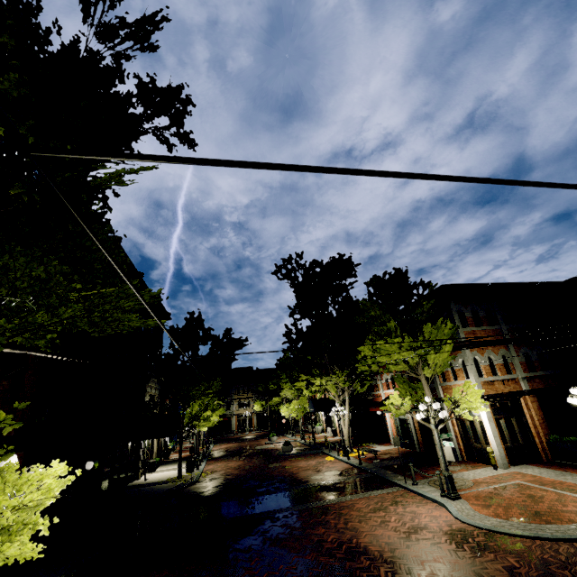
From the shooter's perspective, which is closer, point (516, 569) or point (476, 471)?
point (516, 569)

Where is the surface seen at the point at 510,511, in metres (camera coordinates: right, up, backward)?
(7.49, -7.52, -9.73)

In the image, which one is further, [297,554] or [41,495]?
[297,554]

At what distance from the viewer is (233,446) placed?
35.8 metres

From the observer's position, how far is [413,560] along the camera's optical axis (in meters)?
7.64

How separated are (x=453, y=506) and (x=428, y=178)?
13389mm

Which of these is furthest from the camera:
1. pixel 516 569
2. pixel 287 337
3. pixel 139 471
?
pixel 287 337

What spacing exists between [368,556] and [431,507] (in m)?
4.33

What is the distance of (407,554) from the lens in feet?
26.0

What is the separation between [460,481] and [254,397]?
49507 millimetres

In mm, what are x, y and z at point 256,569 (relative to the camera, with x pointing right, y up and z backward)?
(-888, -7795, -8008)

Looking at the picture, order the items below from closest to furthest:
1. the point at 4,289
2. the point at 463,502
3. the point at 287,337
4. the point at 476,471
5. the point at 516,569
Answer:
the point at 4,289
the point at 516,569
the point at 463,502
the point at 476,471
the point at 287,337

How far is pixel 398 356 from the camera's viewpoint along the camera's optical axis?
1446 centimetres

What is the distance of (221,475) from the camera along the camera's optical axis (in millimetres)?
20328

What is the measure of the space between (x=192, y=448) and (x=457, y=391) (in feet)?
54.7

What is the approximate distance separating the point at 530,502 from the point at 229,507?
1199 centimetres

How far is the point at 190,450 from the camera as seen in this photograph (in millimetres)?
19438

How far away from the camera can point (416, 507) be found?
1103 centimetres

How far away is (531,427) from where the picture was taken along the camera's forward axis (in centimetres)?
1534

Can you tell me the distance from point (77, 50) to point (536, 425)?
22.3 m

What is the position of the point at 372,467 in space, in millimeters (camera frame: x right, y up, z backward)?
(5036, -10691, -17234)

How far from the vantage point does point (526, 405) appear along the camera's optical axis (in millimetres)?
15664

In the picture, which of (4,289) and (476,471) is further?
(476,471)
